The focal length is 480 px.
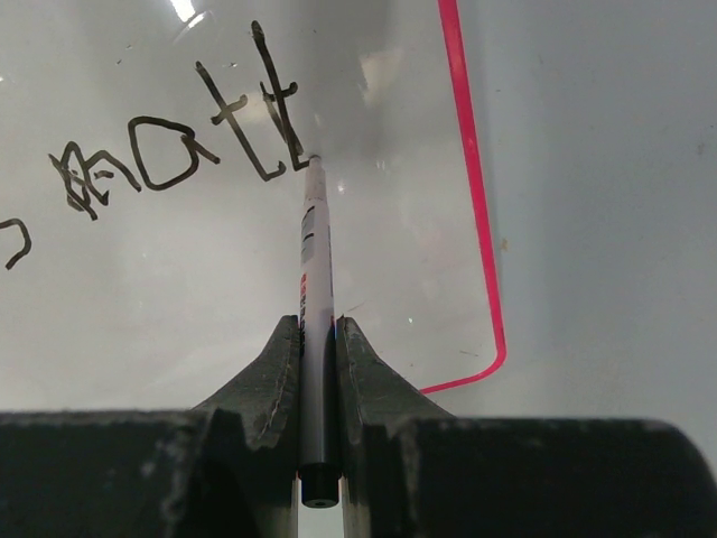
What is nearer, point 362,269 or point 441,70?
point 441,70

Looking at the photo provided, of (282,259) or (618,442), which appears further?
(282,259)

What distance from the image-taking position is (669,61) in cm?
32.9

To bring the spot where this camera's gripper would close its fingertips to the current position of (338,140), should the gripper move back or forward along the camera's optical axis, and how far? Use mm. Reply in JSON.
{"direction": "forward", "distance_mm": 42}

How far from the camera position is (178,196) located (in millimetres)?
197

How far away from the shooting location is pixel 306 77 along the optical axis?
17.2cm

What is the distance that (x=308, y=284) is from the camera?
151mm

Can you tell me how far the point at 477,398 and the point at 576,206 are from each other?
5.75 inches

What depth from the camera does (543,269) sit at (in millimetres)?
336

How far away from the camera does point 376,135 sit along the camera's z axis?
7.53 inches

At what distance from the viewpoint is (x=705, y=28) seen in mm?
327

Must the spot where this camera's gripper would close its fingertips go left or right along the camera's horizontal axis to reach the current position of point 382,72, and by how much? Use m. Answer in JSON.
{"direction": "right", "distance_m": 0.020}

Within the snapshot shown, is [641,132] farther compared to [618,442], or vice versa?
[641,132]

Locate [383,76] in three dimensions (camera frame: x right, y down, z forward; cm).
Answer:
(0.9, -7.0, 17.6)

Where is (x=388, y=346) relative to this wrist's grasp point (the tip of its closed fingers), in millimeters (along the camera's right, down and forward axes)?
(28, 28, 136)

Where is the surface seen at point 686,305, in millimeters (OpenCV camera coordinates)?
(210, 23, 324)

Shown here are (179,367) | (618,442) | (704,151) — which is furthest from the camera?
(704,151)

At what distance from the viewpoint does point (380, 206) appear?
0.703ft

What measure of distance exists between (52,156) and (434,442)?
198 millimetres

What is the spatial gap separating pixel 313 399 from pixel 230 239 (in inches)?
4.88

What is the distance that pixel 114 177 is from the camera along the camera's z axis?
188 mm

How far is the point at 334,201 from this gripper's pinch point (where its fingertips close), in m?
0.077

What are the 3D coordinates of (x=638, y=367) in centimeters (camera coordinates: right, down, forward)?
(18.2, 6.4, 32.7)

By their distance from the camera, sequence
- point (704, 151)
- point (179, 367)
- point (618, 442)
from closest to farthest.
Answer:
point (618, 442) → point (179, 367) → point (704, 151)

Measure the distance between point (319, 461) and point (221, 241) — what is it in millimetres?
139

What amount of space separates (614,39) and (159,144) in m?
0.310

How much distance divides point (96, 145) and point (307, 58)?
87mm
